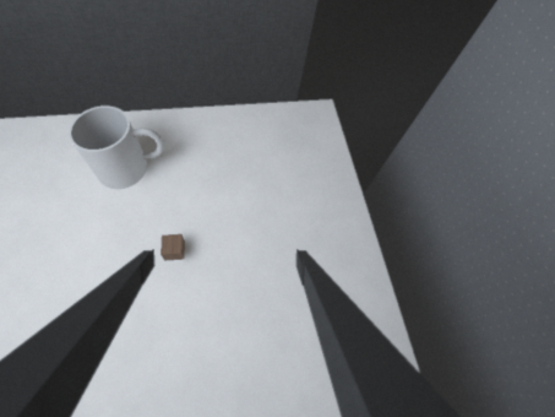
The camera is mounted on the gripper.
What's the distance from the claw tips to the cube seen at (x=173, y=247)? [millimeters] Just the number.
302
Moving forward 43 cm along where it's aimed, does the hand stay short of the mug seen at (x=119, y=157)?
No.
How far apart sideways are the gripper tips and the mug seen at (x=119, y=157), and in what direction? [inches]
left by 6.6
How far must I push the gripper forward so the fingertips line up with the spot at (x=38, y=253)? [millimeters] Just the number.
283
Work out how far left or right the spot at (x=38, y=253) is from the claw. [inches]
left by 11.1
